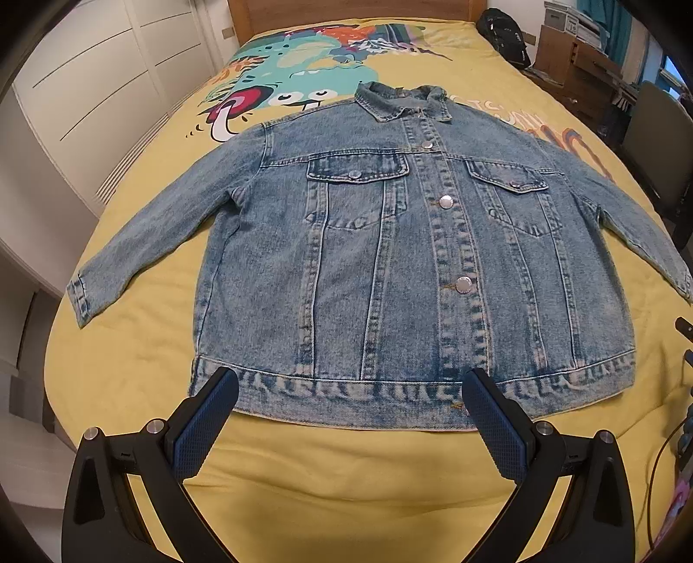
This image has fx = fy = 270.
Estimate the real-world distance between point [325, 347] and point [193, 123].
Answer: around 65.5 cm
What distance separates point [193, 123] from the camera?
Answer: around 48.9 cm
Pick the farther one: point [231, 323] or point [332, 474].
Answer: point [231, 323]
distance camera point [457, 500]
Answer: around 15.2 cm
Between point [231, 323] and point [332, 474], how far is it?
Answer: around 16.0 cm
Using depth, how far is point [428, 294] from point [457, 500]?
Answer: around 18.1 cm
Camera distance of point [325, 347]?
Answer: around 20.9 cm
